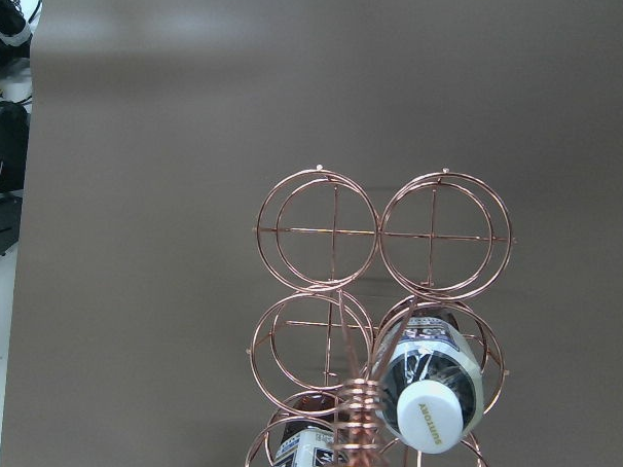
Tell me how far into the scene the point at (455,455) sits, measured from the camera.
Answer:
480 mm.
Is the point at (147,135) less than 300 mm away from where the picture was taken? Answer yes or no.
Answer:
No.
Which one is more distant from the lens: the point at (371,464) or the point at (575,284)?
Answer:
The point at (575,284).
how far away is the point at (181,327) from the camera in this shot
Answer:
519 mm.
How far from the camera would you say the point at (47,356) is?
Answer:
531 mm.
Estimate how far from the lens the point at (501,306) is.
Answer:
488 mm.
what is distance between the point at (47,356) and the point at (575,284)
Answer:
569 mm.
